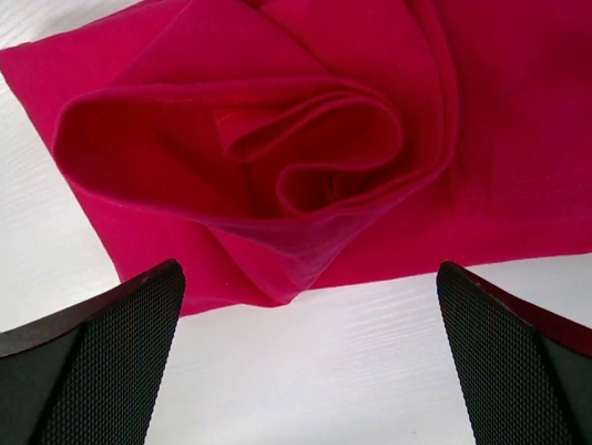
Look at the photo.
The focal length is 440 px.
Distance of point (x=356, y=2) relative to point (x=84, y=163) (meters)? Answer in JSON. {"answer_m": 0.118}
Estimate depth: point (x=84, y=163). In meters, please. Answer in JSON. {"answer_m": 0.157}
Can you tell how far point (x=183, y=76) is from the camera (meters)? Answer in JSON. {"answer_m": 0.183}
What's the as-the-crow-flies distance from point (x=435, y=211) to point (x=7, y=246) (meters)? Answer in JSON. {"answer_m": 0.277}
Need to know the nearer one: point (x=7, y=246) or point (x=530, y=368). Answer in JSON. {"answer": "point (x=530, y=368)"}
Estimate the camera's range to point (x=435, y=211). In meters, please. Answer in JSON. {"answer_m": 0.196}
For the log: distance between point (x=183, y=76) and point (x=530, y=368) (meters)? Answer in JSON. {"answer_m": 0.163}
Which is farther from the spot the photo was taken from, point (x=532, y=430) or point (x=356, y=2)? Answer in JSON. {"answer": "point (x=356, y=2)"}
